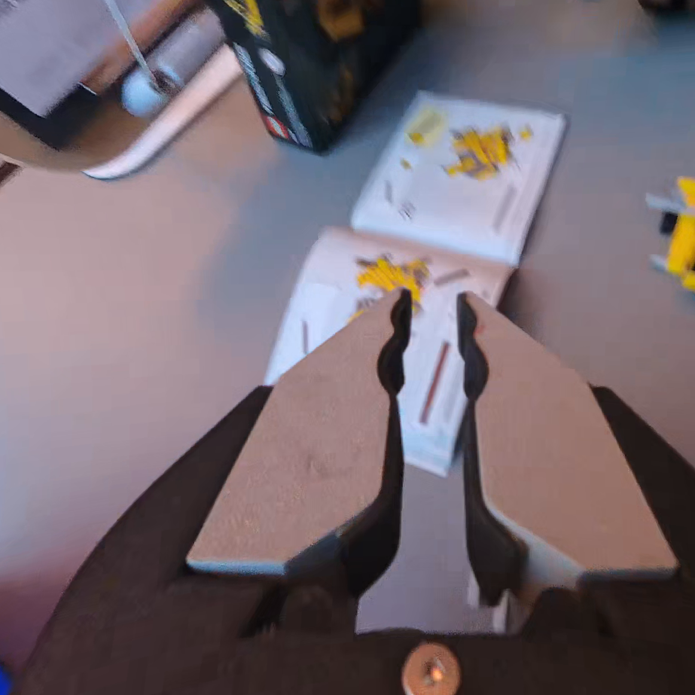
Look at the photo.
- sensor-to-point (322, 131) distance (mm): 313
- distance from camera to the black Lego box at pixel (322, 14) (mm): 272
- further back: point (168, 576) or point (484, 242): point (484, 242)
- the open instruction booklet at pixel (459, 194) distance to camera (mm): 280
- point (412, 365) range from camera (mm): 224
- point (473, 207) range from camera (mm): 273
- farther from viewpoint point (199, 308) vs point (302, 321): point (199, 308)
